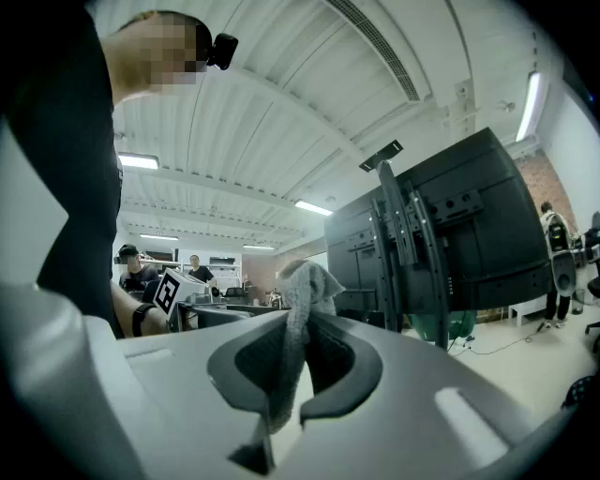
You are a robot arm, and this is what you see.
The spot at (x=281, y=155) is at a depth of 185 centimetres.
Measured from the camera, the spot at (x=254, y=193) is 256 centimetres away.
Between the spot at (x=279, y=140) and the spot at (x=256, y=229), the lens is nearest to the spot at (x=279, y=140).
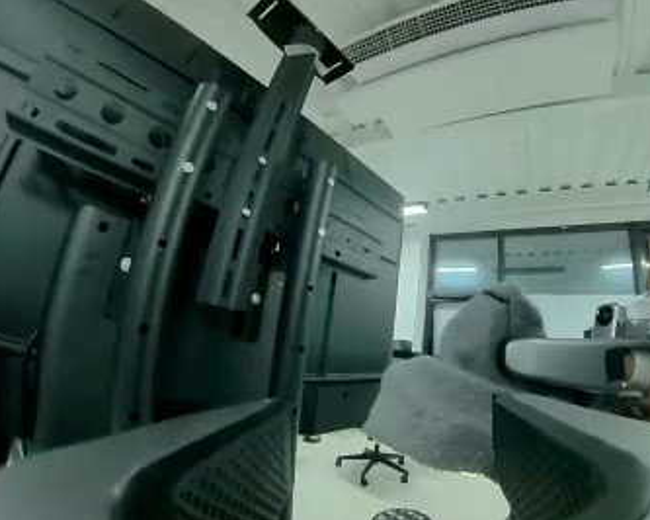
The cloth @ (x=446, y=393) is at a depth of 14 centimetres.
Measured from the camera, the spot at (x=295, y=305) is 45 centimetres away.
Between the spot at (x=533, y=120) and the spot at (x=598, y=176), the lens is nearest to the spot at (x=533, y=120).
